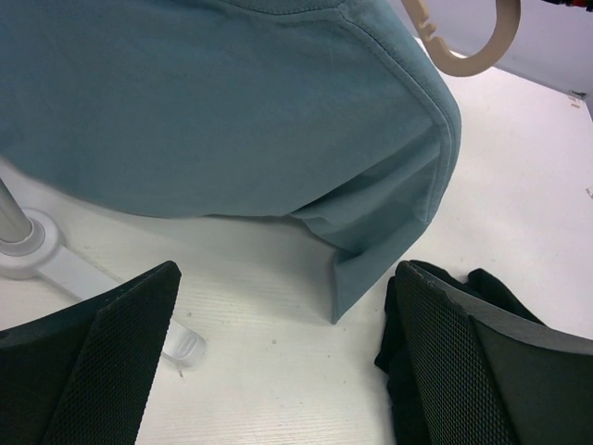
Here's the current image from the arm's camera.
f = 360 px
[request] The surface at (286, 387) or the surface at (558, 348): which one is nearer the camera?
[reply] the surface at (558, 348)
[request] If I'm looking through this camera, how far away is the surface at (482, 128) in mm?
[reply] about 650 mm
[request] What's the depth to the surface at (312, 373) in mm?
[reply] about 386 mm
[request] please estimate depth for the surface at (91, 404)
In mm, please.
[reply] about 87 mm
[request] The surface at (352, 369) — depth in mm?
[reply] about 404 mm
[request] Say how far the surface at (352, 369) is from the surface at (478, 77). In mm, please.
[reply] about 614 mm
[request] What's the straight distance from the surface at (312, 373) over to the surface at (91, 404) in mm?
[reply] about 327 mm
[request] Checking: how far is the surface at (482, 128) from the surface at (286, 387) in mm?
[reply] about 559 mm
